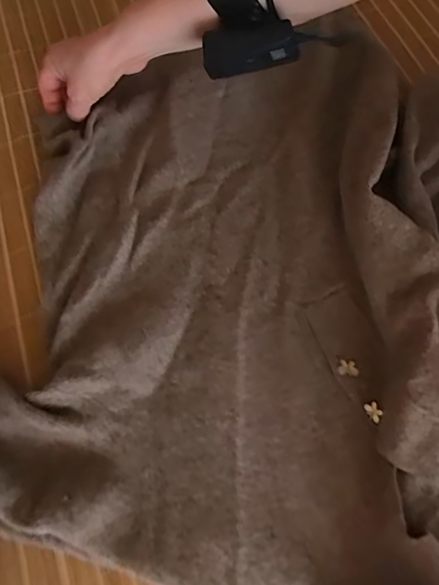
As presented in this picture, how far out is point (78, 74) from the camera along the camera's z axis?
400 mm

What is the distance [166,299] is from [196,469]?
12.0 cm

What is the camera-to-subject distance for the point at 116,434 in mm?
395

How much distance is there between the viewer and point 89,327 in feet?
1.349

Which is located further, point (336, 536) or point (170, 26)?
point (336, 536)

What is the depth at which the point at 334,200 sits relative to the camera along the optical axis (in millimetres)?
428

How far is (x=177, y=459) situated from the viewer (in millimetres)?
391

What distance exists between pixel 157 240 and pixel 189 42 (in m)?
0.171

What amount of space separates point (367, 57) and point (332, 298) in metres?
0.233

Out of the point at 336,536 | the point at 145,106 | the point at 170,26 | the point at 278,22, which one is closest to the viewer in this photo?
the point at 278,22

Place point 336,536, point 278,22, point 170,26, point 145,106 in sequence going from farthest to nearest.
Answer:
1. point 145,106
2. point 336,536
3. point 170,26
4. point 278,22

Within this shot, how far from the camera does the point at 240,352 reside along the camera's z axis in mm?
405

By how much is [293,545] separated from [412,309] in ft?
0.578

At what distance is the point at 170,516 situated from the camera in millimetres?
378

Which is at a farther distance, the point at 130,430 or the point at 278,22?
the point at 130,430

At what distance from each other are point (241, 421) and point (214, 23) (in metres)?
0.304

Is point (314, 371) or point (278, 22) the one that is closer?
point (278, 22)

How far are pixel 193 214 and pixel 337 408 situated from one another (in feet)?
0.632

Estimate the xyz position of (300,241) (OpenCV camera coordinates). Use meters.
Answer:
(0.070, -0.046, 0.415)

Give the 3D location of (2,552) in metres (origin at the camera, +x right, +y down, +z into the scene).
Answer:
(-0.146, 0.165, 0.403)

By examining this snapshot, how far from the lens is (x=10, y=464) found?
39.0 centimetres

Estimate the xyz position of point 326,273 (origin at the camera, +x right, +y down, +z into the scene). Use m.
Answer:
(0.090, -0.020, 0.411)

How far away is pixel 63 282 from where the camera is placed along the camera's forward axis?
41.6cm
